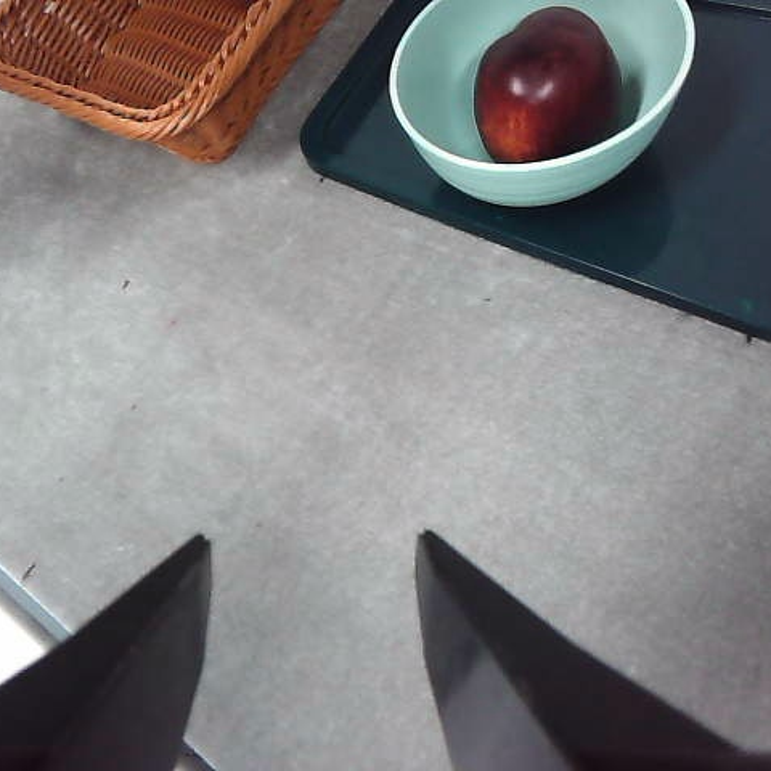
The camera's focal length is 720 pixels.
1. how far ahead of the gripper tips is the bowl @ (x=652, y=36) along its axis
23.3 cm in the pointing direction.
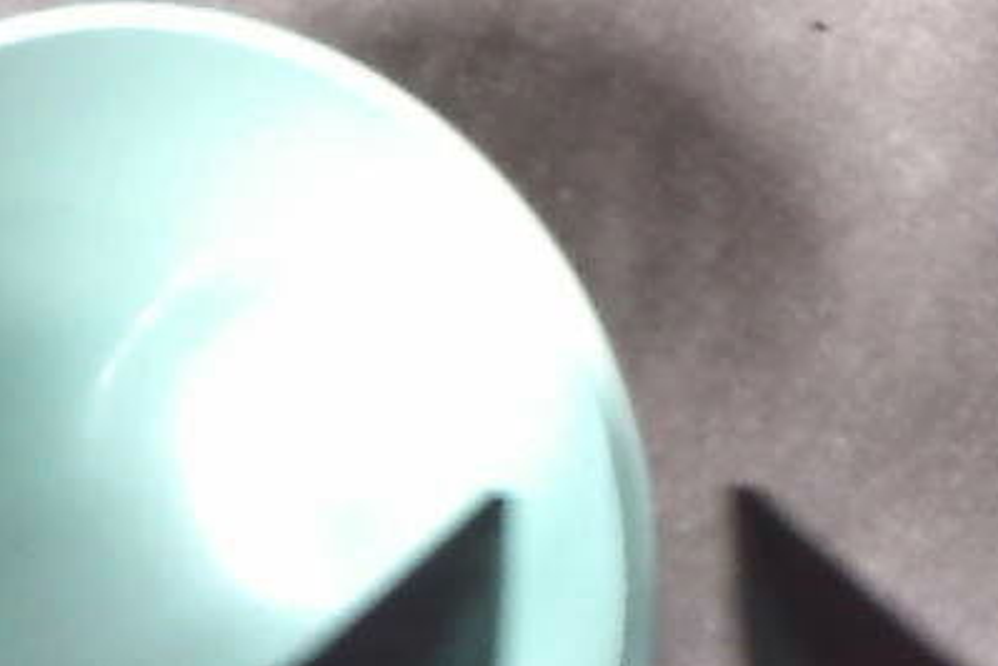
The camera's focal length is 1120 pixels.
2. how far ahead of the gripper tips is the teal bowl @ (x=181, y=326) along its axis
5.1 cm in the pointing direction.
